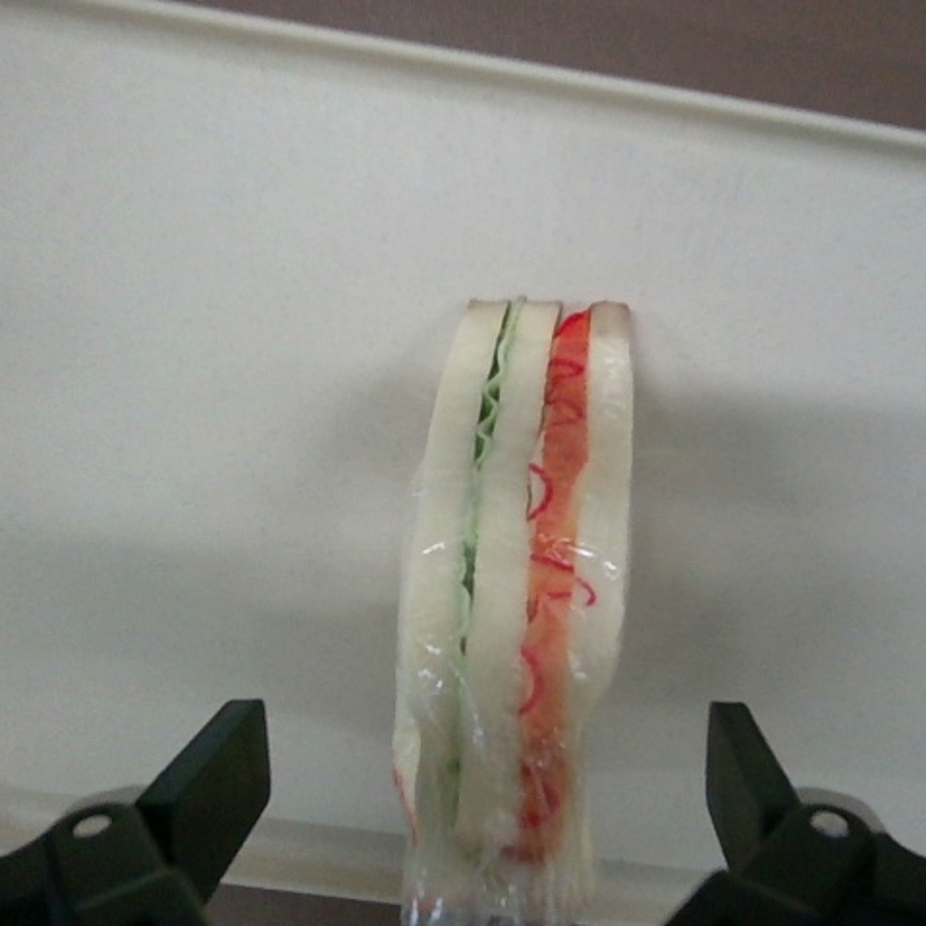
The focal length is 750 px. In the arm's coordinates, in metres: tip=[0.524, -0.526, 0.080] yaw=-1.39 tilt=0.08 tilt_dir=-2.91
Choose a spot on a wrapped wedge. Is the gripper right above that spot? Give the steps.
Wrapped wedge: pixel (516, 637)
Going straight down, the gripper lands at: (493, 712)
Offset right in the image ~ 0.006 m
Offset up in the image ~ 0.022 m
Image right, in the arm's axes = (cos(yaw), sin(yaw)) = (cos(-1.39), sin(-1.39)) = (0.180, -0.984)
Image up, in the arm's axes = (-sin(yaw), cos(yaw)) = (0.984, 0.180)
Move = offset right * image right + offset up * image up = 0.006 * (0.180, -0.984) + 0.022 * (0.984, 0.180) = (0.023, -0.002) m
New position = tip + move = (0.524, -0.526) + (0.023, -0.002) = (0.547, -0.528) m
Length of the move = sqrt(0.023**2 + (-0.002)**2) = 0.023 m
Lined up (within 0.02 m)? 0.023 >= 0.02, so no
